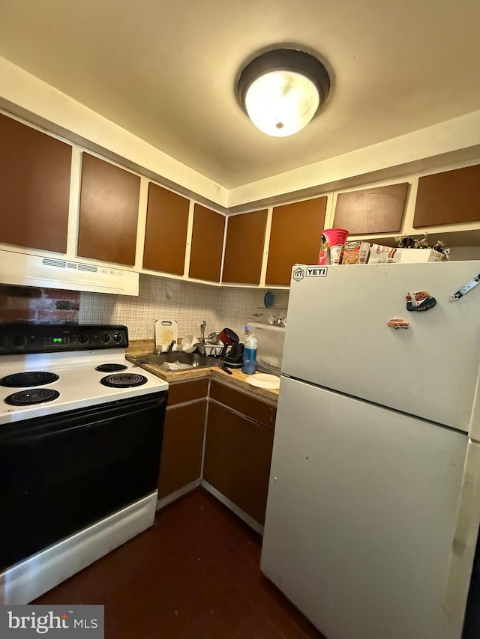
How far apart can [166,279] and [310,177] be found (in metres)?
1.25

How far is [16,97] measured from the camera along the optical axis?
1064 mm

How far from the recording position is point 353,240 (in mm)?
1407

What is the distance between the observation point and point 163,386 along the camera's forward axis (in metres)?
1.37

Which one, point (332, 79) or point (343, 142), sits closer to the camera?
point (332, 79)

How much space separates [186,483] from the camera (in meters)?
1.69

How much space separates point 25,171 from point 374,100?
1.57 meters

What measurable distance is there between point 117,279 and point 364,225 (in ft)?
4.68

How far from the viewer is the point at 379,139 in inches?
50.1

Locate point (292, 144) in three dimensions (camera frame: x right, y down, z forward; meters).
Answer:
(0.29, -0.96, 1.38)

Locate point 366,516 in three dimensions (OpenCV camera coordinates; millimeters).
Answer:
(439, 685, 875)

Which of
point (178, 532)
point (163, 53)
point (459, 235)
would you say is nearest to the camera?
point (163, 53)

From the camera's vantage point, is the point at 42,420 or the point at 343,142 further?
the point at 343,142

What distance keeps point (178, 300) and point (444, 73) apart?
1.92m

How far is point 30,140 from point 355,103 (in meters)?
1.46

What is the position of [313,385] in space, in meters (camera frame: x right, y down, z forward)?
(0.30, 0.27, 1.04)

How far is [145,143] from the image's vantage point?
4.88ft

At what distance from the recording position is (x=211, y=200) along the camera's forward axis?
1858 millimetres

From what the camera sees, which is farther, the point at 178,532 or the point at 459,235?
the point at 178,532

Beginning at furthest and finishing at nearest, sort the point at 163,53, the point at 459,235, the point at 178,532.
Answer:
the point at 178,532
the point at 459,235
the point at 163,53

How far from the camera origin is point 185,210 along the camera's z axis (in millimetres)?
1772

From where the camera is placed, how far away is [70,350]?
57.9 inches

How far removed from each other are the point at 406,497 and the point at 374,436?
7.3 inches
